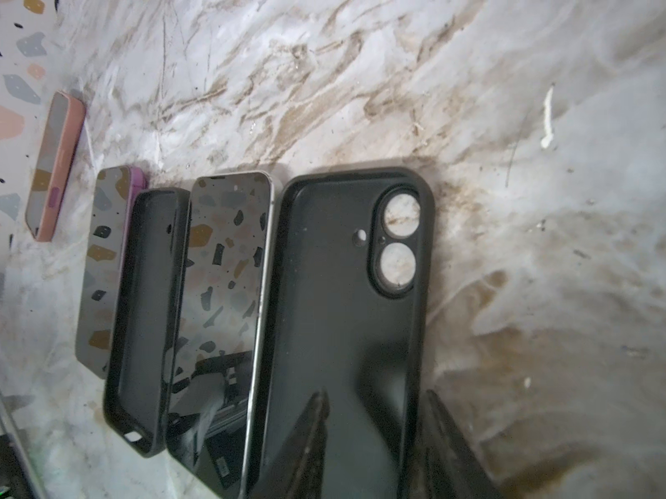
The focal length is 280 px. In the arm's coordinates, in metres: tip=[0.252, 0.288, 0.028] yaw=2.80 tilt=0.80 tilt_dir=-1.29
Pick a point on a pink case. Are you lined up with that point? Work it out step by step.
Pink case: at (59, 166)
Going straight down, the gripper lands at: (385, 396)
Gap right in the image ≈ -0.366 m
Gap up in the image ≈ 0.158 m
Image right, in the arm's axes = (cos(yaw), sin(yaw)) = (cos(2.80), sin(2.80)) = (-0.942, 0.335)
Image up, in the arm's axes = (-sin(yaw), cos(yaw)) = (-0.335, -0.942)
Move = gap right · image right + gap up · image up = -0.366 · (-0.942, 0.335) + 0.158 · (-0.335, -0.942) = (0.292, -0.271) m
New position = tip + move = (0.252, 0.288) + (0.292, -0.271) = (0.544, 0.017) m
Length of the move = √(0.292² + (-0.271)²) = 0.398 m
Lined up (within 0.02 m)? 0.398 ≥ 0.02, so no
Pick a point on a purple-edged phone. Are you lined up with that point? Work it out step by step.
Purple-edged phone: at (106, 259)
Going straight down, the gripper lands at: (385, 396)
Gap right in the image ≈ -0.231 m
Gap up in the image ≈ 0.060 m
Image right, in the arm's axes = (cos(yaw), sin(yaw)) = (cos(2.80), sin(2.80)) = (-0.942, 0.335)
Image up, in the arm's axes = (-sin(yaw), cos(yaw)) = (-0.335, -0.942)
Move = gap right · image right + gap up · image up = -0.231 · (-0.942, 0.335) + 0.060 · (-0.335, -0.942) = (0.198, -0.134) m
New position = tip + move = (0.252, 0.288) + (0.198, -0.134) = (0.450, 0.154) m
Length of the move = √(0.198² + (-0.134)²) = 0.239 m
Lined up (within 0.02 m)? 0.239 ≥ 0.02, so no
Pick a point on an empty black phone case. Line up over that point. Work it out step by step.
Empty black phone case: at (348, 311)
Going straight down, the gripper lands at: (385, 396)
Gap right in the image ≈ -0.016 m
Gap up in the image ≈ 0.028 m
Image right, in the arm's axes = (cos(yaw), sin(yaw)) = (cos(2.80), sin(2.80)) = (-0.942, 0.335)
Image up, in the arm's axes = (-sin(yaw), cos(yaw)) = (-0.335, -0.942)
Move = gap right · image right + gap up · image up = -0.016 · (-0.942, 0.335) + 0.028 · (-0.335, -0.942) = (0.006, -0.032) m
New position = tip + move = (0.252, 0.288) + (0.006, -0.032) = (0.258, 0.256) m
Length of the move = √(0.006² + (-0.032)²) = 0.033 m
Already lined up (within 0.02 m)? 0.033 ≥ 0.02, so no
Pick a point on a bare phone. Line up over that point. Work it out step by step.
Bare phone: at (222, 302)
Going straight down, the gripper lands at: (385, 396)
Gap right in the image ≈ -0.089 m
Gap up in the image ≈ 0.031 m
Image right, in the arm's axes = (cos(yaw), sin(yaw)) = (cos(2.80), sin(2.80)) = (-0.942, 0.335)
Image up, in the arm's axes = (-sin(yaw), cos(yaw)) = (-0.335, -0.942)
Move = gap right · image right + gap up · image up = -0.089 · (-0.942, 0.335) + 0.031 · (-0.335, -0.942) = (0.073, -0.059) m
New position = tip + move = (0.252, 0.288) + (0.073, -0.059) = (0.325, 0.229) m
Length of the move = √(0.073² + (-0.059)²) = 0.094 m
Already lined up (within 0.02 m)? 0.094 ≥ 0.02, so no
